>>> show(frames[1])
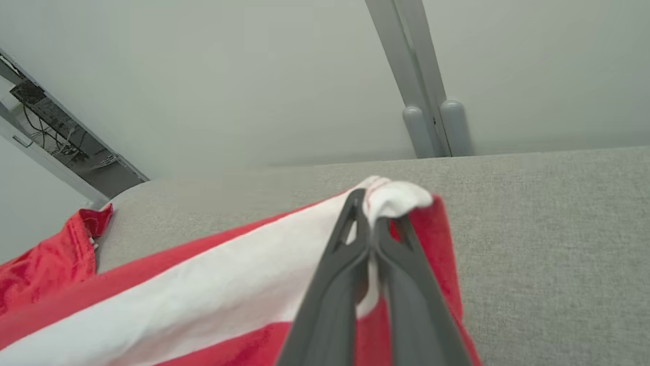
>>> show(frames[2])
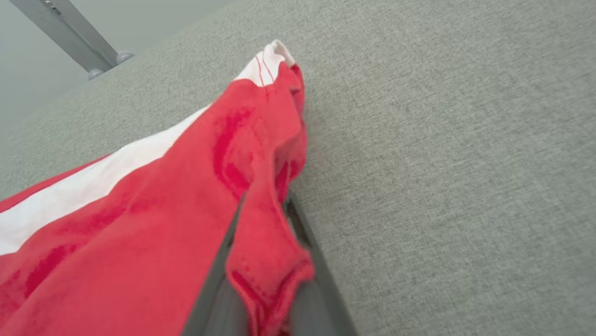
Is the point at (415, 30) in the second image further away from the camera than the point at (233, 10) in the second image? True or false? False.
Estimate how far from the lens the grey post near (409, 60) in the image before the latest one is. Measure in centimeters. Maybe 54.2 centimeters.
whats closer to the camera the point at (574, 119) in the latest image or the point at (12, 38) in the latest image The closer one is the point at (574, 119) in the latest image.
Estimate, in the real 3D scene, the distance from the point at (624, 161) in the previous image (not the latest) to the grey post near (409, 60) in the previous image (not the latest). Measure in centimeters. The distance is about 35.8 centimeters.
